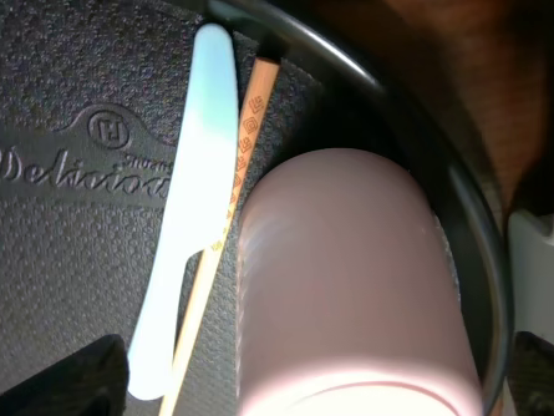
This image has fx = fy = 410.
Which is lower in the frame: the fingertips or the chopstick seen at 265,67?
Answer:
the fingertips
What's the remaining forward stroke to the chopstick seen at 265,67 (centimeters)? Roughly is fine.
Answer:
6
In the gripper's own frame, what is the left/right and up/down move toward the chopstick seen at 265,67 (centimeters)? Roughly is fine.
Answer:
left by 2; up by 6
